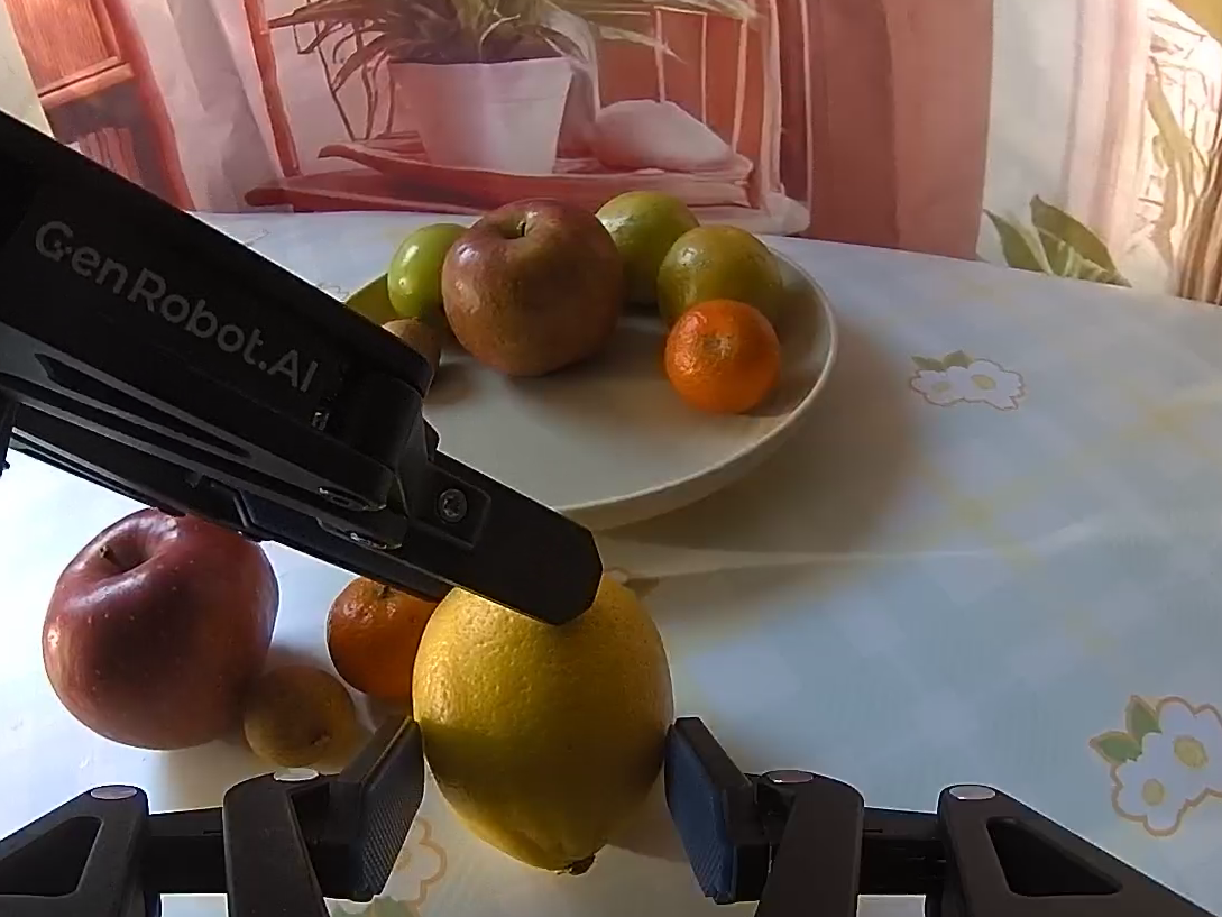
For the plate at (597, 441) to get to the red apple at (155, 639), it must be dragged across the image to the left.
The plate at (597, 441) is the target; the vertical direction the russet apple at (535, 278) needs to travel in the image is down.
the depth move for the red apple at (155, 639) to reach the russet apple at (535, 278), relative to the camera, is farther
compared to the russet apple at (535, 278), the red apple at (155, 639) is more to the left in this shot.
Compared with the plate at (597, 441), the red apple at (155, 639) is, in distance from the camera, closer.
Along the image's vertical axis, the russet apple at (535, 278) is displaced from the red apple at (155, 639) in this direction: up.
